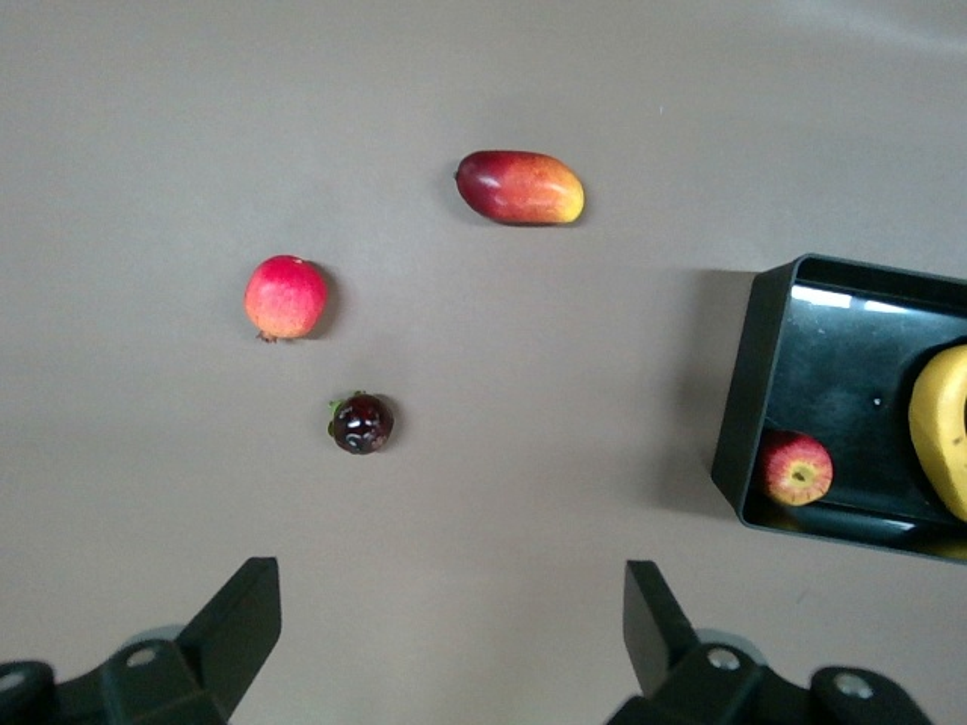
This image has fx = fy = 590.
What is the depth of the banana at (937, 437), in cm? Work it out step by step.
Real size: about 13.8 cm
Endpoints: (937, 354), (937, 493)
Size in the image = 493 - 354 = 139 px
Distance = focal length * real size / size in the image = 590 * 13.8 / 139 = 58.6 cm
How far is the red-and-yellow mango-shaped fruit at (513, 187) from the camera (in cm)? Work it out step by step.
Real size: about 11.5 cm
Endpoints: (458, 187), (582, 187)
Size in the image = 582 - 458 = 124 px
Distance = focal length * real size / size in the image = 590 * 11.5 / 124 = 54.7 cm
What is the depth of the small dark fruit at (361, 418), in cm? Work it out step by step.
Real size: about 6.1 cm
Endpoints: (357, 454), (365, 392)
Size in the image = sqrt((365 - 357)^2 + (454 - 392)^2) = 63 px
Distance = focal length * real size / size in the image = 590 * 6.1 / 63 = 57.1 cm
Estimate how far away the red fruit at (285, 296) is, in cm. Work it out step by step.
Real size: about 7.6 cm
Endpoints: (265, 260), (305, 333)
Size in the image = sqrt((305 - 265)^2 + (333 - 260)^2) = 83 px
Distance = focal length * real size / size in the image = 590 * 7.6 / 83 = 54.0 cm
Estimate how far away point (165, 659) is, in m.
0.104
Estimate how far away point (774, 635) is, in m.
0.628
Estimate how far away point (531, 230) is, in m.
0.587
